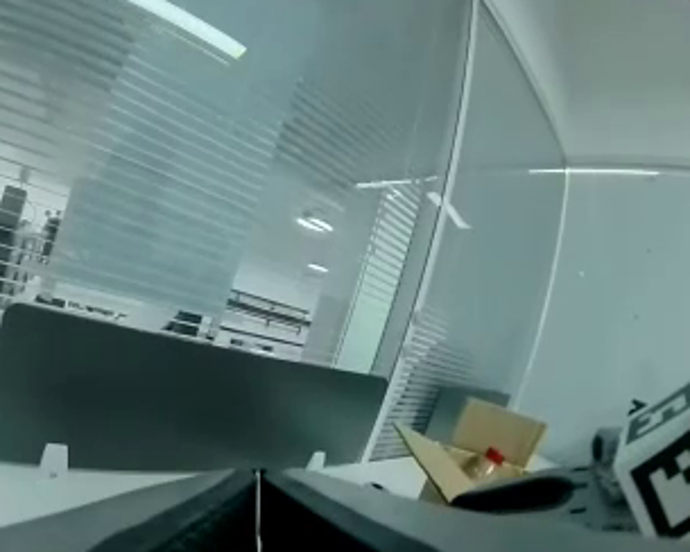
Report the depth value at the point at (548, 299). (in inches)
75.0 inches, roughly.
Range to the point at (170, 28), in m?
Close to 0.457 metres.
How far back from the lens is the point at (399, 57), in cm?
Somewhere near 83.7 centimetres.
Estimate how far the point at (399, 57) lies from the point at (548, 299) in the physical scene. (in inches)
About 63.6 inches.
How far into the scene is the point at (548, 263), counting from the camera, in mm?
1870 millimetres, roughly.
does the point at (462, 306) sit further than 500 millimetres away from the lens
yes
